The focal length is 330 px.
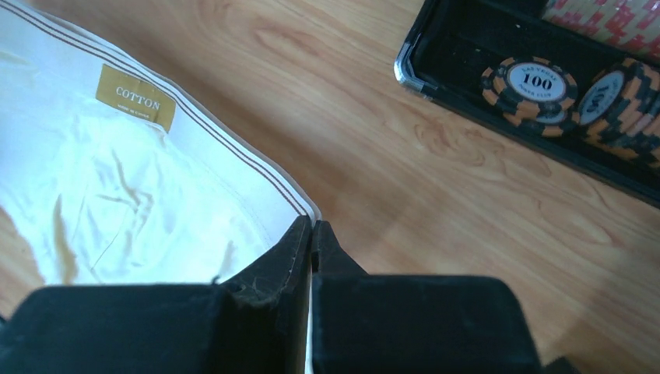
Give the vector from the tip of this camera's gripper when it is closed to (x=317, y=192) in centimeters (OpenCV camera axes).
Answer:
(-0.1, -1.3, 8.2)

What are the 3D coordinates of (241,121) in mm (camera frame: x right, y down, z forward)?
(-60, -45, 238)

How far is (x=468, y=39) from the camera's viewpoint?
186mm

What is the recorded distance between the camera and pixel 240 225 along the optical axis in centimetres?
23.7

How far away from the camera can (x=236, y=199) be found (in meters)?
0.226

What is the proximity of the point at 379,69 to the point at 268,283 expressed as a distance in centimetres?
17.0

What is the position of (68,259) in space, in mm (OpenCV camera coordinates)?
(-220, 63, 281)

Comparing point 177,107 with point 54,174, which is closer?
point 177,107

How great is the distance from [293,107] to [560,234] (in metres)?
0.185

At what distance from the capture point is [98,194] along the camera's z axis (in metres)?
0.269

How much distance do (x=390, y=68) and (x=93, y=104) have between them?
0.222 m

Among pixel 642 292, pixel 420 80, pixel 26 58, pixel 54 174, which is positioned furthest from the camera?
pixel 54 174

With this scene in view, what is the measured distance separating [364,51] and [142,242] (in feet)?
0.723

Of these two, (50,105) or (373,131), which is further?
(50,105)

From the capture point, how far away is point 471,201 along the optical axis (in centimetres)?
20.8

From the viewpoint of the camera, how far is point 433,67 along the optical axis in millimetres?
177

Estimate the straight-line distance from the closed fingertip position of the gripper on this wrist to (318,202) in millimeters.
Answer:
83

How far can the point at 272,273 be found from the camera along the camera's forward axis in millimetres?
84

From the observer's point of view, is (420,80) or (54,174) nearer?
(420,80)

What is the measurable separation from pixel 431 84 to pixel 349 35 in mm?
72

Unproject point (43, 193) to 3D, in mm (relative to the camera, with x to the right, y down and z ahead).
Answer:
(-243, 7, 284)

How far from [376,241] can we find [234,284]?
0.160 m

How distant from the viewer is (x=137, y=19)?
9.71 inches

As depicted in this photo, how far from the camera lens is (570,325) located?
0.666ft

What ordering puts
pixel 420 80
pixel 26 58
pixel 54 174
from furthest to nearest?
pixel 54 174, pixel 26 58, pixel 420 80

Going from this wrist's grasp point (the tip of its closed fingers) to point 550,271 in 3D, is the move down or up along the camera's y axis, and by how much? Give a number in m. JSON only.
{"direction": "down", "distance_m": 0.035}

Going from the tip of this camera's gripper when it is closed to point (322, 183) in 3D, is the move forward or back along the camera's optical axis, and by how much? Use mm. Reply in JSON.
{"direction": "forward", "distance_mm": 80}
